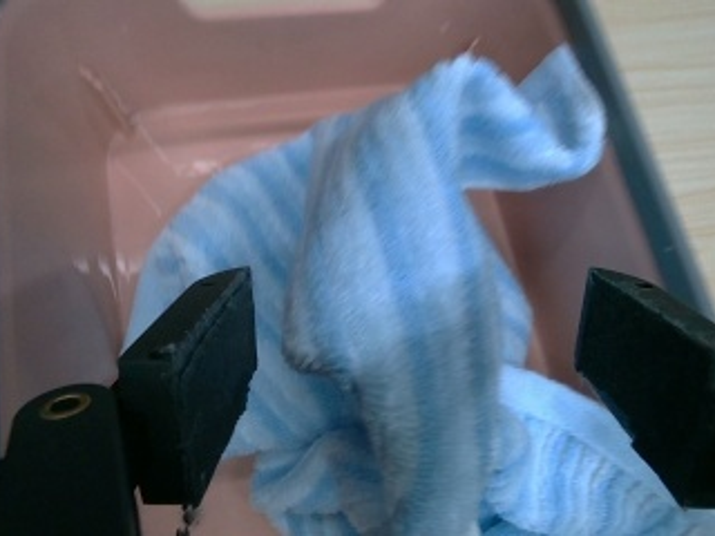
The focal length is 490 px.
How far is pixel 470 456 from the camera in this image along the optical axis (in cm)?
13.2

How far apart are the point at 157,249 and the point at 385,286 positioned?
103 mm

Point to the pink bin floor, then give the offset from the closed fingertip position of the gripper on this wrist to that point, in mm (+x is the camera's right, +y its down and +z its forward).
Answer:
(45, 224), offset (-110, -21, 39)

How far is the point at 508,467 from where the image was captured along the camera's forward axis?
15.4 centimetres

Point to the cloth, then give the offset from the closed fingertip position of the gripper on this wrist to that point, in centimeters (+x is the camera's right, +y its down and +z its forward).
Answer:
(427,311), offset (0.5, 0.4, 1.8)

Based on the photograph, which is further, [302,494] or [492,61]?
[492,61]

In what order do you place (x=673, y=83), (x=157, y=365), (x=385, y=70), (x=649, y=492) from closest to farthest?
1. (x=157, y=365)
2. (x=649, y=492)
3. (x=385, y=70)
4. (x=673, y=83)

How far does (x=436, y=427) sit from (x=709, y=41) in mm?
304

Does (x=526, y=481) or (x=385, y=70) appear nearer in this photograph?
(x=526, y=481)

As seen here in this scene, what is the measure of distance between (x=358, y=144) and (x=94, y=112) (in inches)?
4.77

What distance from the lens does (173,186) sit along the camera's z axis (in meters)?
0.218

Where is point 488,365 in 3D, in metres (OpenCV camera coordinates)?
(0.036, 0.027, 0.131)

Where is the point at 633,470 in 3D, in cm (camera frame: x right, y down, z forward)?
(8.9, 6.5, 15.2)

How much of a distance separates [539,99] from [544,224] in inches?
2.12

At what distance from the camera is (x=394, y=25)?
0.675 feet

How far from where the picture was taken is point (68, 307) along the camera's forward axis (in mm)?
158

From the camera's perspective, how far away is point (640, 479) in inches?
5.98

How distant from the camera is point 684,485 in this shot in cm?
6.9

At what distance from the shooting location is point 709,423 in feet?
0.215
